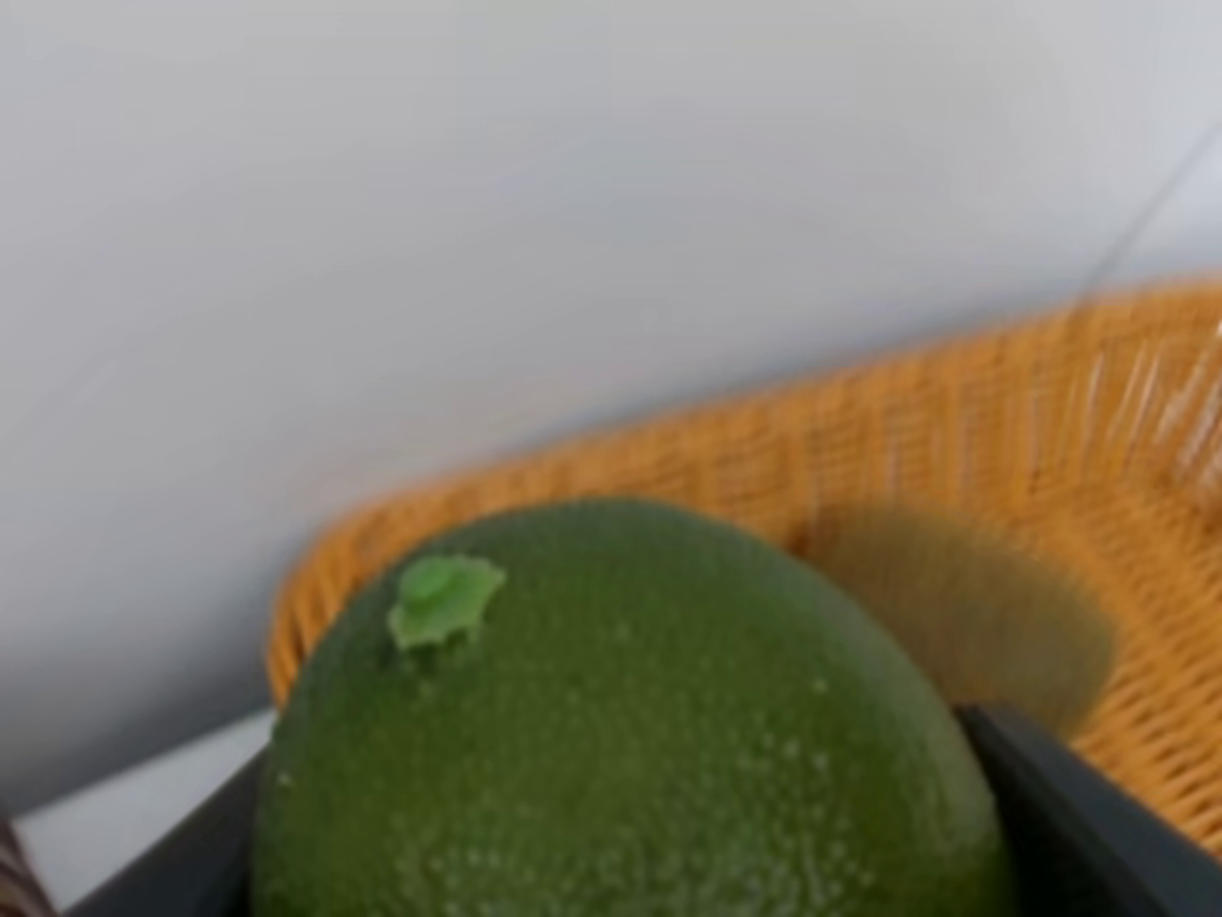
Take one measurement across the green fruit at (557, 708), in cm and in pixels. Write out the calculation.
Physical size ~ 5.1 cm
Edge pixels: (289, 708), (946, 708)
Apparent size = 946 - 289 = 657 px
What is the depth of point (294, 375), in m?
0.30
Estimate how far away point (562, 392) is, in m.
0.34
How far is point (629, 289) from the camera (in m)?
0.33
